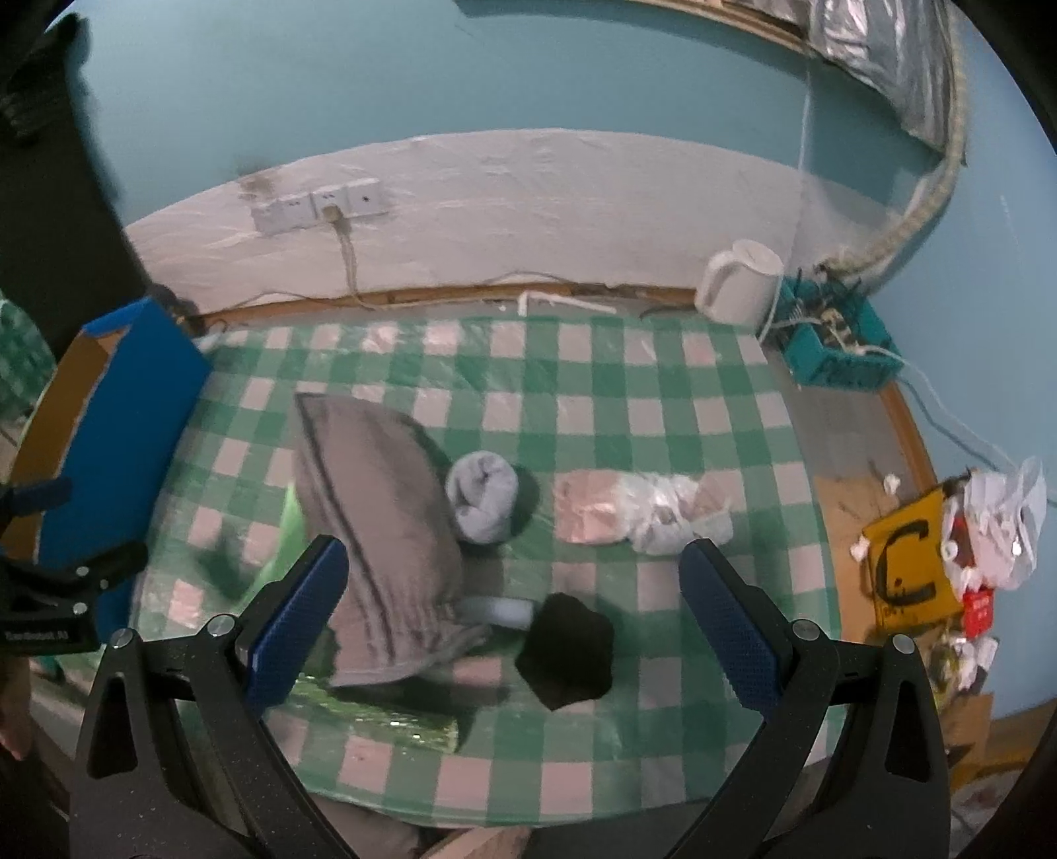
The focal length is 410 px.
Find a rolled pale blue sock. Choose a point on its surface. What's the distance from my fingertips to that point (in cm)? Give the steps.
Where the fingertips would meet: at (514, 541), depth ≈ 12.9 cm
Rolled pale blue sock: at (483, 496), depth ≈ 26.2 cm
Forward = object depth − fingertip depth = 26.2 − 12.9 = 13.3 cm
Right of the fingertips ≈ -1.9 cm
Down from the fingertips ≈ 0.7 cm
Total distance = √(forward² + right² + down²) = √(13.3² + (-1.9)² + 0.7²) = 13.5 cm
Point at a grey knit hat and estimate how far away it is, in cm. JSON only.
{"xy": [377, 522], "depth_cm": 20.9}
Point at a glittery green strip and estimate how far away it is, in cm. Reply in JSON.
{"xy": [377, 714], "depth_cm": 14.6}
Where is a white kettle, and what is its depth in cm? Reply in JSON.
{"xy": [740, 291], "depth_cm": 69.4}
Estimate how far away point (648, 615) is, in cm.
24.4
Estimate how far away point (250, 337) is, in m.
0.366
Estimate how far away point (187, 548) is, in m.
0.252
